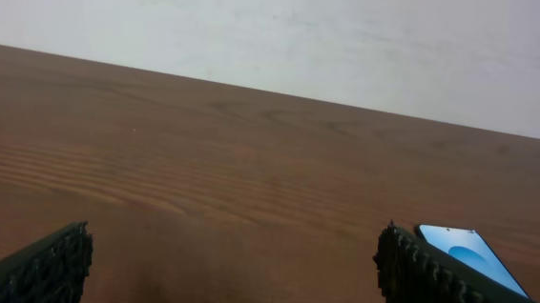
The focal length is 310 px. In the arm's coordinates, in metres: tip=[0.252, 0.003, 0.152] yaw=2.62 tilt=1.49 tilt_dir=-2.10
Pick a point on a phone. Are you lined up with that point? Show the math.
Phone: pixel (460, 242)
Spot straight below the gripper: below the image
Error right in the image ≈ 0.276 m
Error up in the image ≈ 0.163 m
Image right, in the arm's axes = (cos(yaw), sin(yaw)) = (cos(2.62), sin(2.62)) = (-0.867, 0.498)
Image up, in the arm's axes = (-sin(yaw), cos(yaw)) = (-0.498, -0.867)
Move = error right * image right + error up * image up = 0.276 * (-0.867, 0.498) + 0.163 * (-0.498, -0.867) = (-0.320, -0.004) m
New position = tip + move = (0.252, 0.003) + (-0.320, -0.004) = (-0.068, -0.001) m
Distance to move = sqrt((-0.320)^2 + (-0.004)^2) = 0.320 m
Lined up (within 0.02 m)? 0.320 >= 0.02, so no
